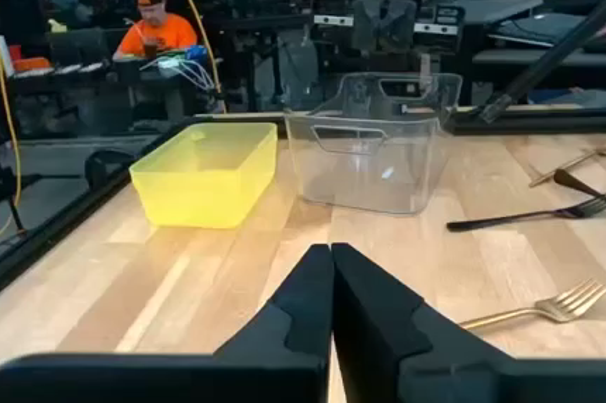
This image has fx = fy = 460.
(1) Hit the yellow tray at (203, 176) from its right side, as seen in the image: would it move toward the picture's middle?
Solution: no
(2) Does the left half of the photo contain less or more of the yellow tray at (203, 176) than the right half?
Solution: more
